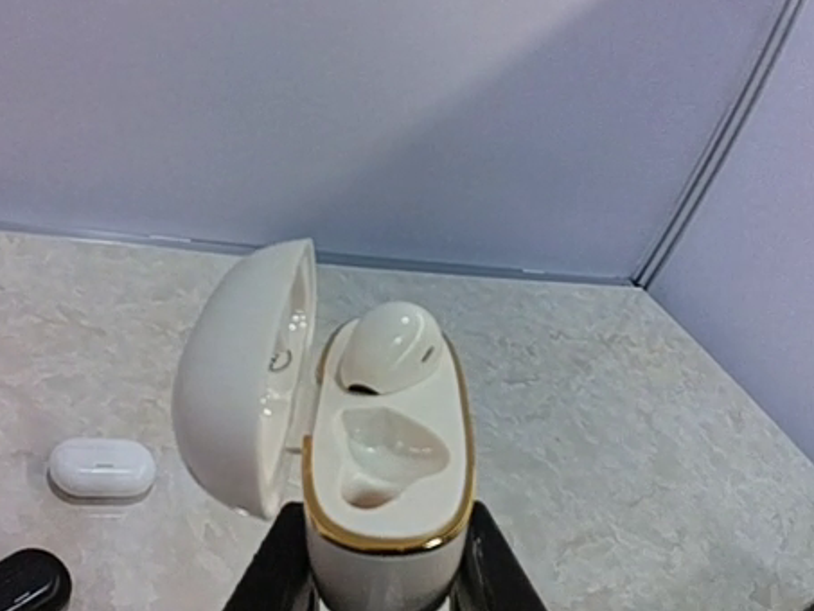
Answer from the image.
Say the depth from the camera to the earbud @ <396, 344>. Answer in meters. Around 0.089 meters
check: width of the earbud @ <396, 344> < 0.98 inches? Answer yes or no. Yes
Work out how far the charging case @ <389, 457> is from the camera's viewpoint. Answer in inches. Around 3.0 inches
